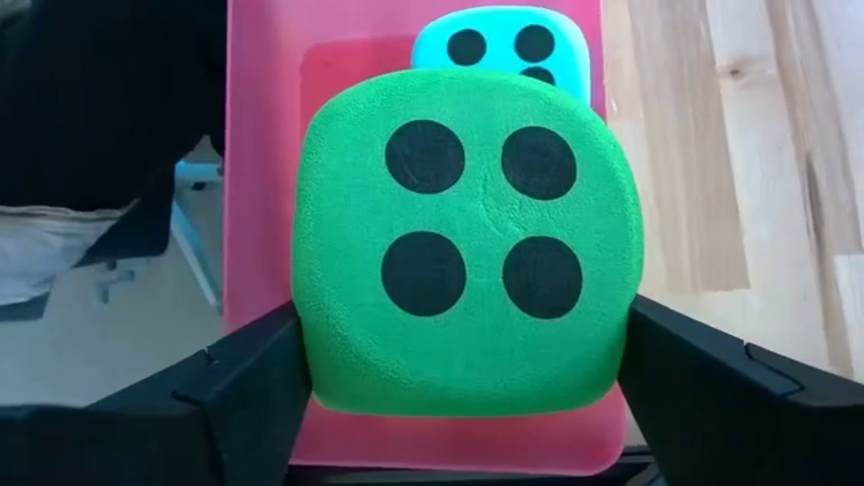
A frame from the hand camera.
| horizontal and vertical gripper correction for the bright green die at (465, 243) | 0.3 centimeters to the left; 2.4 centimeters up |
